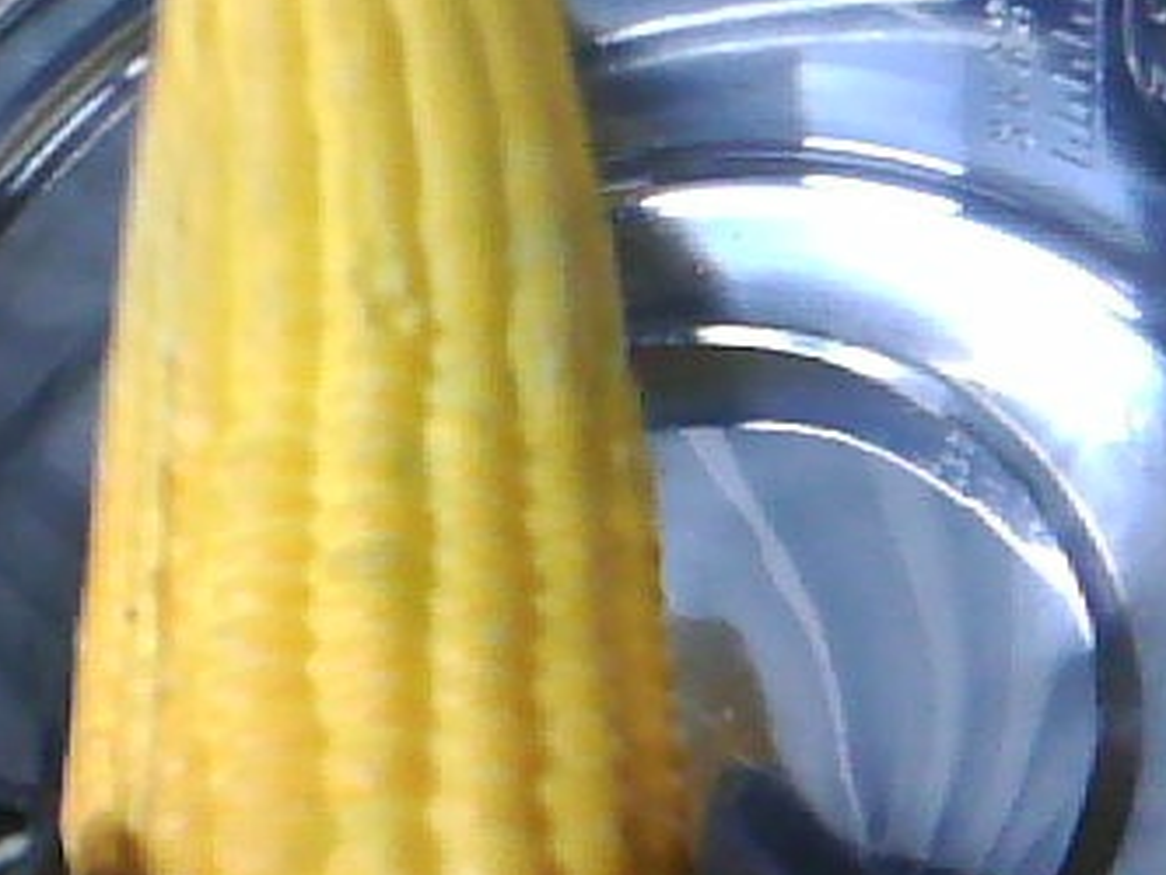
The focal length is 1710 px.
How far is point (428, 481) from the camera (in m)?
0.114
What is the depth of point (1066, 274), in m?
0.245
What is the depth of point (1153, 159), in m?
0.224
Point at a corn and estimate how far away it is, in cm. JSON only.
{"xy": [376, 806], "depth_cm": 10.1}
